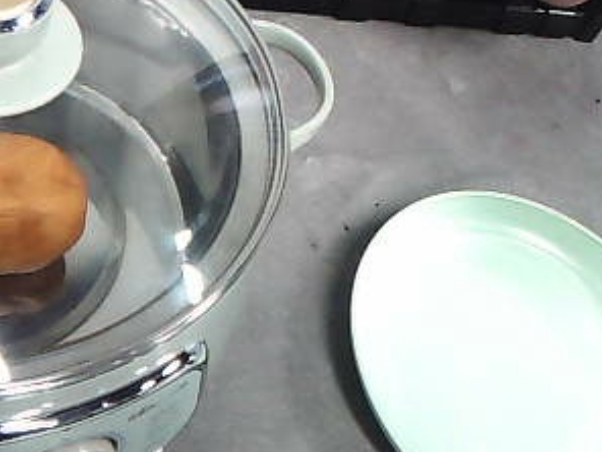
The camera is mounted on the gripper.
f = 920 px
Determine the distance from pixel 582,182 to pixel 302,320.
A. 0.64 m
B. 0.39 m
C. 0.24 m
C
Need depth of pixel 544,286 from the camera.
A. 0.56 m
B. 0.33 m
A
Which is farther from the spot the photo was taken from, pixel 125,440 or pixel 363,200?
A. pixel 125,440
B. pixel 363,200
B
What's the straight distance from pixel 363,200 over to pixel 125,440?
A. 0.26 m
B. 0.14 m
A
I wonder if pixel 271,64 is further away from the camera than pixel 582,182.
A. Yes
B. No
B
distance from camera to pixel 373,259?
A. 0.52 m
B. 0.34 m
A
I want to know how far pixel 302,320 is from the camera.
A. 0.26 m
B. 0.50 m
B
